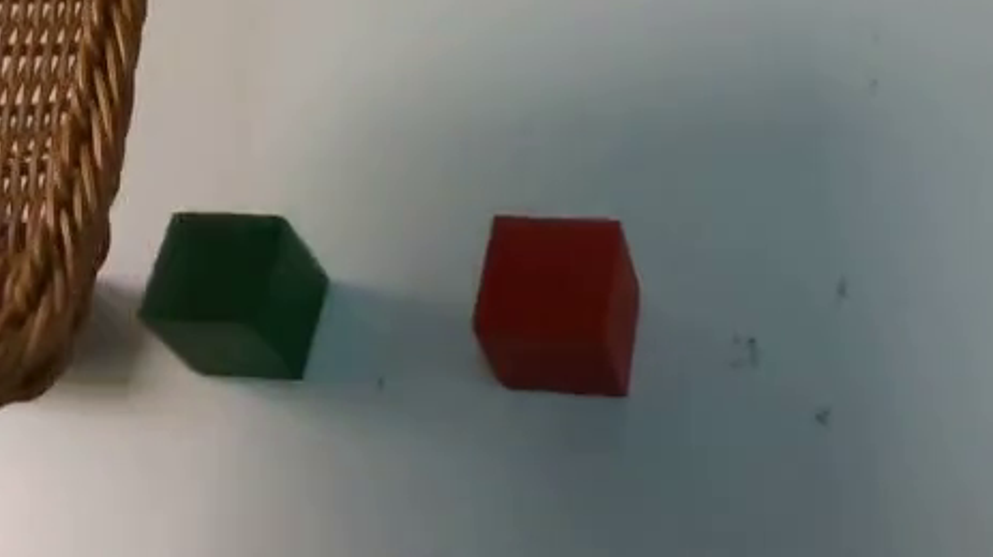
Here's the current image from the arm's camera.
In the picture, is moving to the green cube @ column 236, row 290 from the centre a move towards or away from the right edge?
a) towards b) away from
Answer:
b)
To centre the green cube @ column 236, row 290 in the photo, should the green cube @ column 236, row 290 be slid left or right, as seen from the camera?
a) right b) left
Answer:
a)
